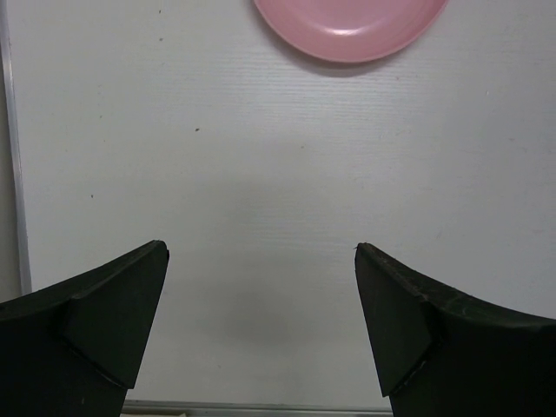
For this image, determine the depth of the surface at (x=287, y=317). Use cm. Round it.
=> 38
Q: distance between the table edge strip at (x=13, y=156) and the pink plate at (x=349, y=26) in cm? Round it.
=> 37
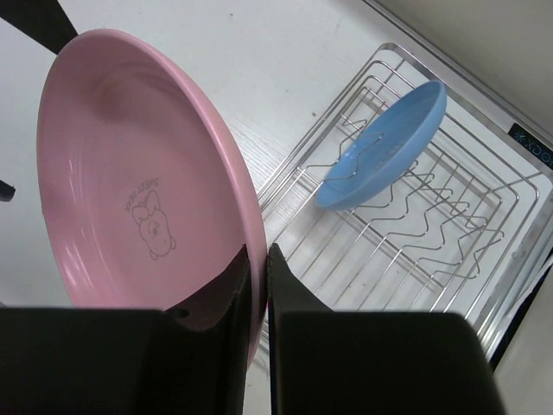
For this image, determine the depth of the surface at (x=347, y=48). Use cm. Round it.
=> 54
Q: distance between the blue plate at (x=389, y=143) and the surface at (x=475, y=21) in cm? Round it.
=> 27
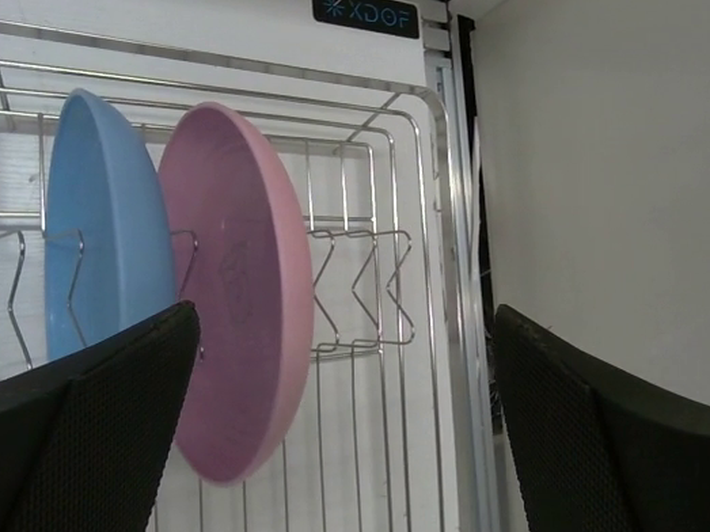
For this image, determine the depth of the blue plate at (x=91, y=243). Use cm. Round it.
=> 28
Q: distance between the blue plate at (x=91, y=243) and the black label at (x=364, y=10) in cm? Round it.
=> 33
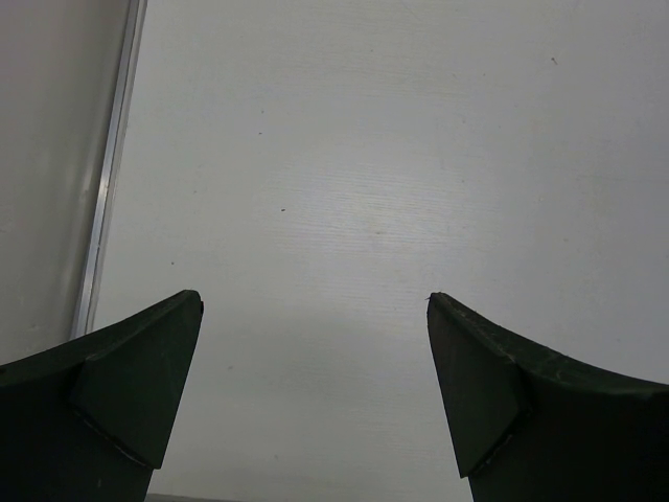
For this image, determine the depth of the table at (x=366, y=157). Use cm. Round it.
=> 47
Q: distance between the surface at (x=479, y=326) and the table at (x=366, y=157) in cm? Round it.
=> 39
